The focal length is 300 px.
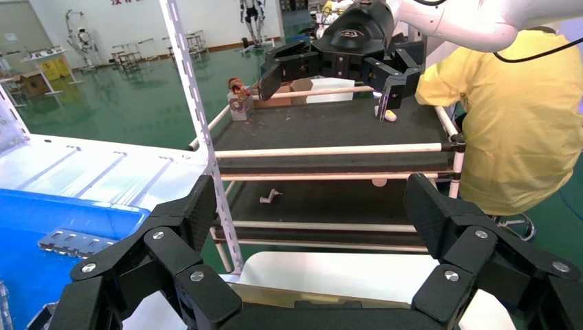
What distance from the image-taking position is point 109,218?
0.445 m

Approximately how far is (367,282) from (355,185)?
0.814 m

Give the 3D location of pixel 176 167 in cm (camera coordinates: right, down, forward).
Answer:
(-25.6, -0.3, 65.9)

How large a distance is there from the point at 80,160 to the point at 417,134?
110.5 cm

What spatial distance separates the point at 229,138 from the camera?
1427 millimetres

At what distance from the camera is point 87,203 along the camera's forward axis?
1.443ft

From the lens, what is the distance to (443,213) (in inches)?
4.72

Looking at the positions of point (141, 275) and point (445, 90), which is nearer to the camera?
point (141, 275)

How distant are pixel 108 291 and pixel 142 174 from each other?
601 mm

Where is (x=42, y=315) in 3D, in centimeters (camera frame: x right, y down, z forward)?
(-29.7, 17.5, 35.4)

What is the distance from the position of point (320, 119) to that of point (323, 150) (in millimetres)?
406

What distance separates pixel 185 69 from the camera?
56.5cm

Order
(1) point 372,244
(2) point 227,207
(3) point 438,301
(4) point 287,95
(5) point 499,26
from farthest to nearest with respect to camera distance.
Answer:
(4) point 287,95
(1) point 372,244
(2) point 227,207
(5) point 499,26
(3) point 438,301

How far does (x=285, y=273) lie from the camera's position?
755 mm

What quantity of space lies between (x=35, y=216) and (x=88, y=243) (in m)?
0.103

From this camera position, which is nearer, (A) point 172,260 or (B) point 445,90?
(A) point 172,260

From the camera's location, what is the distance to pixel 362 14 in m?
0.333

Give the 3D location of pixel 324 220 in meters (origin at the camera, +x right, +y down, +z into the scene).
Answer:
(0.141, 0.224, 1.299)

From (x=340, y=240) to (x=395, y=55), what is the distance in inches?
40.15

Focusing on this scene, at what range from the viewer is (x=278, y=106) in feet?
5.639

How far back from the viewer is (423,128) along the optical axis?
1.218m

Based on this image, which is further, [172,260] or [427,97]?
[427,97]

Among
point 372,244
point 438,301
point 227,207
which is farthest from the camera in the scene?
point 372,244
